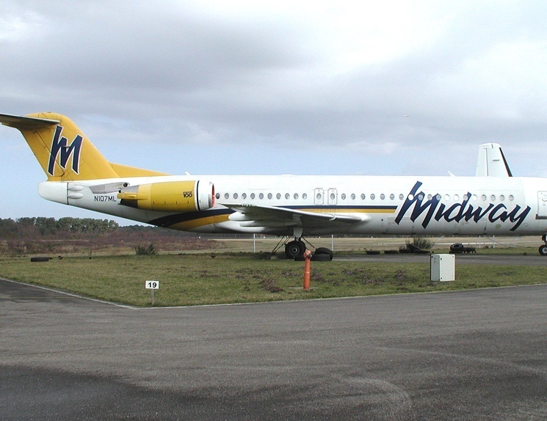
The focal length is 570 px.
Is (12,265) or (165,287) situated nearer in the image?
(165,287)

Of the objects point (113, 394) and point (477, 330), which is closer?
point (113, 394)

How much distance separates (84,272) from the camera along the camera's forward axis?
19.0 metres

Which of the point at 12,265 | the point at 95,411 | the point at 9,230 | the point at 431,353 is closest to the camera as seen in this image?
the point at 95,411

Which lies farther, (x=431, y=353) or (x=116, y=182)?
(x=116, y=182)

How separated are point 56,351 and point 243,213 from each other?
59.6 ft

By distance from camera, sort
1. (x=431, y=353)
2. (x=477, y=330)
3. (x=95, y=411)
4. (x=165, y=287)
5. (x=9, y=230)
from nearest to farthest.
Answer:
(x=95, y=411) → (x=431, y=353) → (x=477, y=330) → (x=165, y=287) → (x=9, y=230)

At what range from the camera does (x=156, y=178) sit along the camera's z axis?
28.0 metres

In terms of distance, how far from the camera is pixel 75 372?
5.95 meters

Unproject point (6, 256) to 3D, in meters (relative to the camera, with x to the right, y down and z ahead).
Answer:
(-14.51, 2.53, 31.66)

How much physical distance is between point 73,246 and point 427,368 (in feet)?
126

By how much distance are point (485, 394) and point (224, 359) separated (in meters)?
2.89

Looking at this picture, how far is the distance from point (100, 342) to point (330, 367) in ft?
10.8

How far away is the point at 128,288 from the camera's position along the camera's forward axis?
47.7 feet

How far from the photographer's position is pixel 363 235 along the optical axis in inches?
1164

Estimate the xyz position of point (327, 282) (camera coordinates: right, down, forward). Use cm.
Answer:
(152, 203, 1579)

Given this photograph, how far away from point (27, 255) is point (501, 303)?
1123 inches

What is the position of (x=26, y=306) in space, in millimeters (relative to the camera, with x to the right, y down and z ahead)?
(-4956, 1932, 11580)

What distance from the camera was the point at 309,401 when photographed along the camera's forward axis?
4829 mm

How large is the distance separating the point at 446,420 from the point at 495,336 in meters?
3.75

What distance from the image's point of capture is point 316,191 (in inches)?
1094

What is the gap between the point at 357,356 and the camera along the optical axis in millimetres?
6540

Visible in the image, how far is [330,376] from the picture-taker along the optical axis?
5.63m
